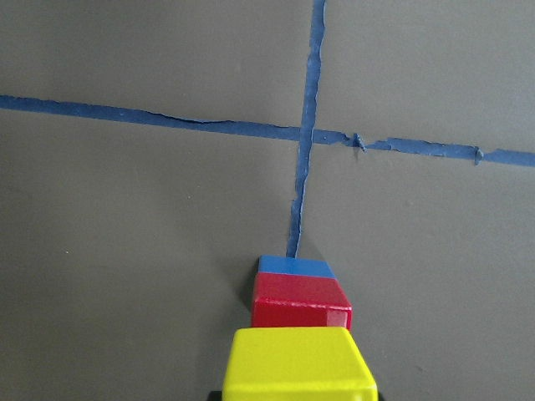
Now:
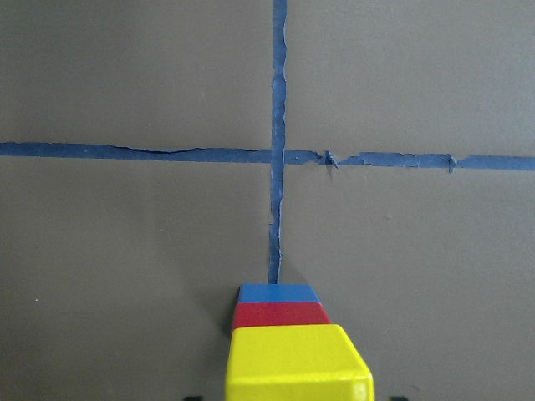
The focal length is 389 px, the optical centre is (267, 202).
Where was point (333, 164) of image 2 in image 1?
[360, 146]
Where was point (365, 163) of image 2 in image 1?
[392, 148]
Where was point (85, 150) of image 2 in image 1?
[122, 114]
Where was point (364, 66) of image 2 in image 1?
[400, 51]
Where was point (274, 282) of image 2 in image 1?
[292, 256]
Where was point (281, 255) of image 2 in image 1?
[301, 231]
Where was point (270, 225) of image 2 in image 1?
[293, 201]
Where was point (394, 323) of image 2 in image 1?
[404, 306]
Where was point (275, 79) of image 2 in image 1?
[310, 58]
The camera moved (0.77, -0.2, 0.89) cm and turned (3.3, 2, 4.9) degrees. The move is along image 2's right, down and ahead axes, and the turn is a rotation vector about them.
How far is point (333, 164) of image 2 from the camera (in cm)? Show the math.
Same point in image 1: (360, 146)
Lens distortion: small
Without the rotation = (360, 146) rotated by (-3.3, -2, -4.9) degrees = (341, 162)
Parallax in x = 341 − 333 = 8 px, too small to triangulate
Depth ≈ 27.4 cm
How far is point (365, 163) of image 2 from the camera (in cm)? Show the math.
Same point in image 1: (392, 148)
Lens distortion: small
Without the rotation = (392, 148) rotated by (-3.3, -2, -4.9) degrees = (372, 161)
Parallax in x = 372 − 365 = 7 px, too small to triangulate
Depth ≈ 27.6 cm
